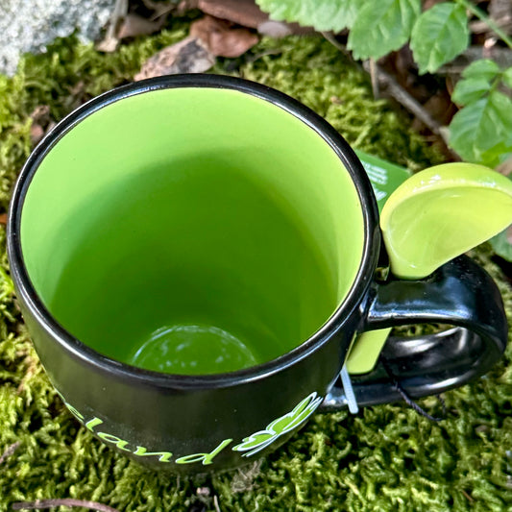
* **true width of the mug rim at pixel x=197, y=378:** 9 cm
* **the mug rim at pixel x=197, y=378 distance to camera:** 24 cm
